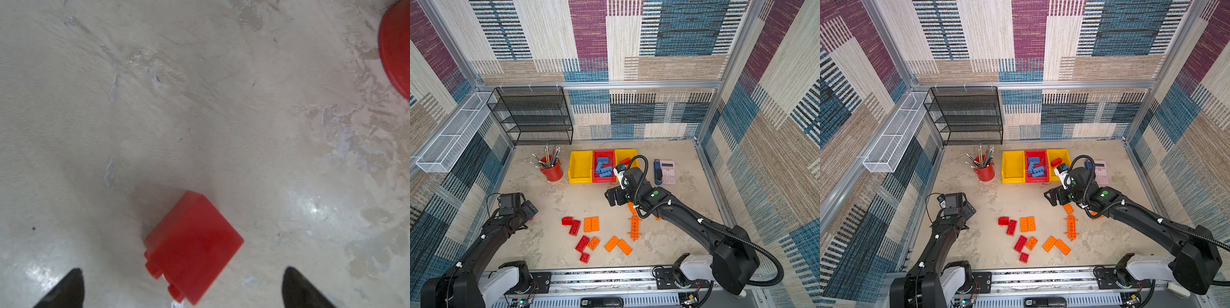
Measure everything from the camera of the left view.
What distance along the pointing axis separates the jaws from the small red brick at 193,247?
To be level with the small red brick at 193,247, the gripper must still advance 20mm.
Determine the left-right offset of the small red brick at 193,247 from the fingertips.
The lateral shift required before the jaws line up with the small red brick at 193,247 is 6mm to the right.
